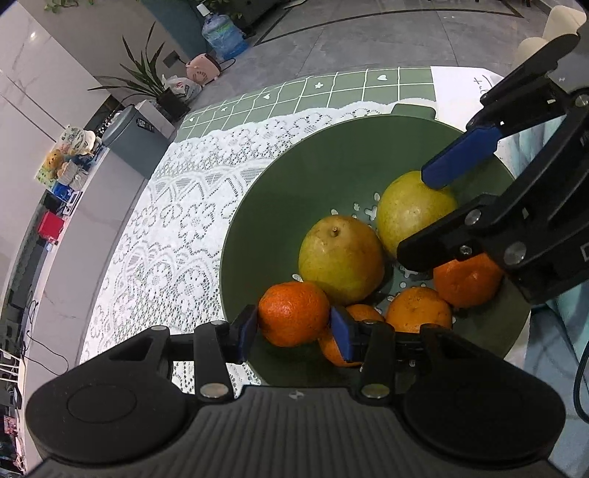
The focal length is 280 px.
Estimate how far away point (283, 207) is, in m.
0.21
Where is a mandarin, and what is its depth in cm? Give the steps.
Pixel: (293, 313)
Edge pixels: (287, 282), (301, 344)
Size in the image = √((301 − 287)² + (344 − 282)²) = 64 px
True size ≈ 3.4 cm
Distance from the camera = focal length × true size / size in the image = 280 × 3.4 / 64 = 14.9 cm
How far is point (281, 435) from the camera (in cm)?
4.5
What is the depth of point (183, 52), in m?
1.73
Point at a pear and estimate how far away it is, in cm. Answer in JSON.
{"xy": [341, 259], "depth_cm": 15.7}
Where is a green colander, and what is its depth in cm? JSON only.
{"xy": [257, 220], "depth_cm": 19.5}
